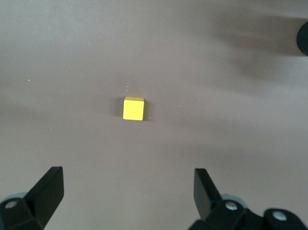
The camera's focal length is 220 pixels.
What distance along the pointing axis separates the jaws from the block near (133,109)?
396 mm
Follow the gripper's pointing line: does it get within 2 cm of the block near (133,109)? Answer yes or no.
No
